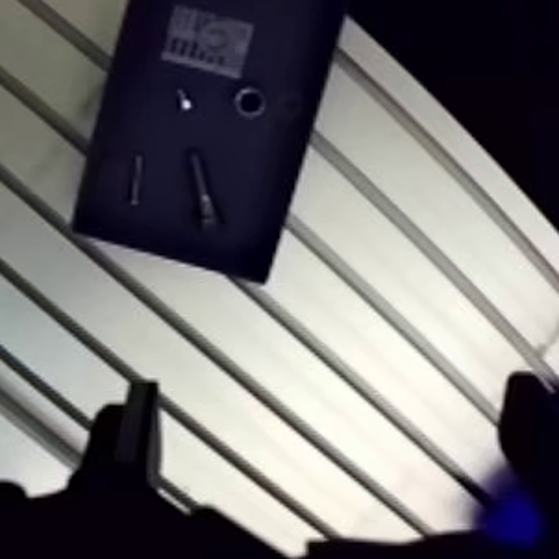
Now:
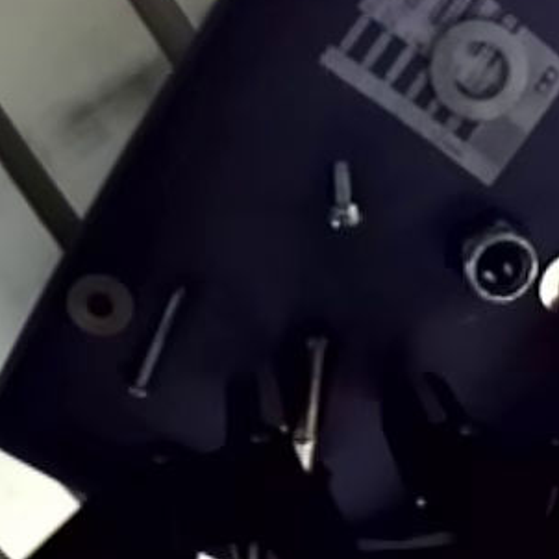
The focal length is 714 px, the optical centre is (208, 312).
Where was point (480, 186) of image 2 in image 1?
[234, 78]
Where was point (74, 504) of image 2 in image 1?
[124, 289]
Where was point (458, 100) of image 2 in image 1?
[213, 52]
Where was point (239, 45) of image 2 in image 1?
[131, 61]
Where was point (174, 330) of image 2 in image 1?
[141, 174]
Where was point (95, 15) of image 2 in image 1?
[80, 68]
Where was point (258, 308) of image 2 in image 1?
[170, 155]
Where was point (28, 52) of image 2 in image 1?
[59, 88]
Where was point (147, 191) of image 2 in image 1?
[115, 123]
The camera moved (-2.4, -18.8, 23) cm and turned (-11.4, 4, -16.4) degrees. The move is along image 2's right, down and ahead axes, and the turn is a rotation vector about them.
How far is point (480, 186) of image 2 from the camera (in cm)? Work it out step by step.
Match in image 1: (234, 78)
Lens distortion: too large to triangulate
Depth by eye ≈ 15.8 cm
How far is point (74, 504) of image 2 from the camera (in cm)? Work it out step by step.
Match in image 1: (124, 289)
Lens distortion: too large to triangulate
Depth by eye ≈ 22.1 cm
